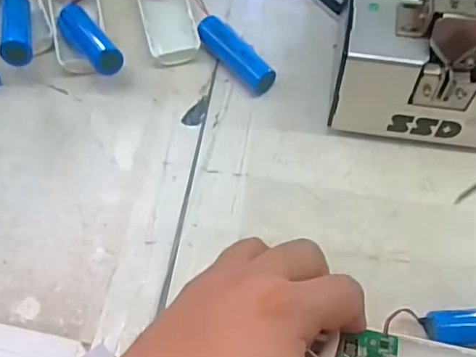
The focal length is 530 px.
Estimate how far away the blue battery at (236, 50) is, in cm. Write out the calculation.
Endpoints: (200, 21), (270, 89)
True span ~ 7.5 cm
Span in the image = sqrt((270 - 200)**2 + (89 - 21)**2) = 98 px
Distance from the camera = focal length * true span / span in the image = 530 * 7.5 / 98 = 40.6 cm
